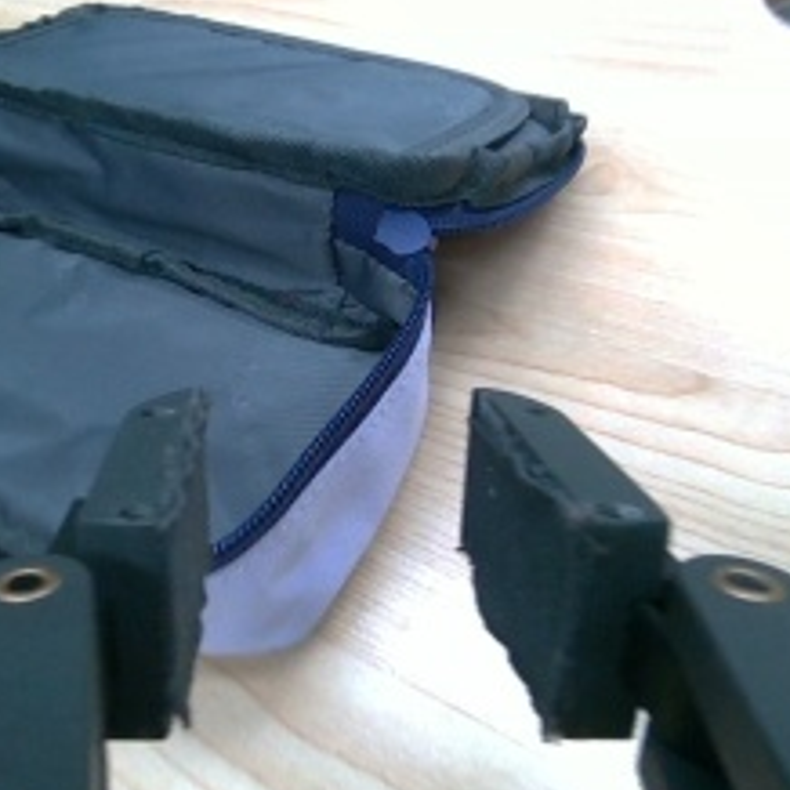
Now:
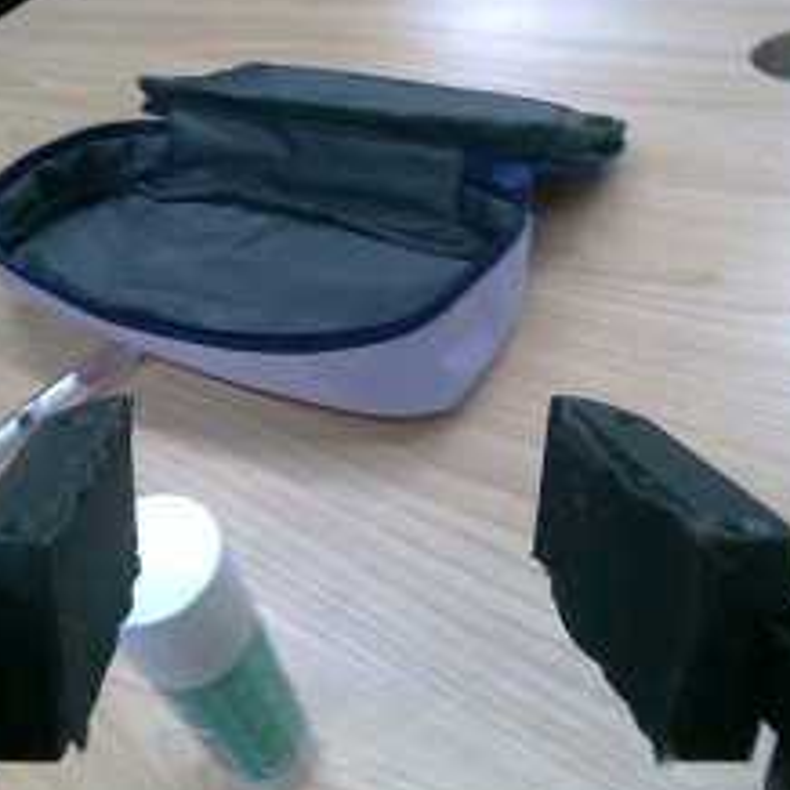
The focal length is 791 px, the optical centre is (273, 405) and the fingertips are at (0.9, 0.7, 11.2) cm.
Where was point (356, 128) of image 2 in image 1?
[181, 145]
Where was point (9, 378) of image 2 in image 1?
out of view
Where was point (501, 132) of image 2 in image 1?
[385, 169]
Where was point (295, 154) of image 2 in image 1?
[108, 172]
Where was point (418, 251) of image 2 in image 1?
[279, 331]
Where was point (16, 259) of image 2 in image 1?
out of view
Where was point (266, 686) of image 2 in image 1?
out of view
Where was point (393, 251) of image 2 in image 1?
[243, 331]
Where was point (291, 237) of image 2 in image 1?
[108, 299]
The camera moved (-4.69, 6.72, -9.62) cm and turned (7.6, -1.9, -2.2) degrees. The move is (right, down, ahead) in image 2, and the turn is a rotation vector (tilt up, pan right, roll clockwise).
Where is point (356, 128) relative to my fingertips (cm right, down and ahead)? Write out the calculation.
In image 1: (181, 145)
Lens distortion: small
With the camera's turn undone = (181, 145) rotated by (-7.6, 1.9, 2.2) degrees = (218, 255)
Parallax in x = 218 − 356 = -138 px
Pixels from centre = 218 − 273 = -55 px
Depth = (focal length × move right − pixels from centre × move ahead) / parallax = (791 × (-4.69) − (-55) × (-9.62)) / (-138) = (-3709.79 − 529.1) / (-138) = -4238.89 / (-138) = 30.7 cm
Right of the camera = (x − centre x) × depth / focal length = (356 − 273) × 30.7 / 791 = 3.2 cm
Down from the camera = (y − centre y) × depth / focal length = (128 − 405) × 30.7 / 791 = -10.8 cm
Offset = (right, down, depth) − fingertips = (3.2, -10.8, 30.7) − (0.9, 0.7, 11.2) = (2.3, -11.5, 19.5) cm
Would closing now pinch that exact spot? no
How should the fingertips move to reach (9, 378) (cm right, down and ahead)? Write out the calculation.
In image 1: out of view, so can't triangulate
Depth by eye ≈ 32.2 cm
Right of the camera = (x − centre x) × depth / focal length = (9 − 273) × 32.2 / 791 = -10.7 cm
Down from the camera = (y − centre y) × depth / focal length = (378 − 405) × 32.2 / 791 = -1.1 cm
Offset = (right, down, depth) − fingertips = (-10.7, -1.1, 32.2) − (0.9, 0.7, 11.2) = (-11.6, -1.8, 21.0) cm
Would closing now pinch that exact spot? no
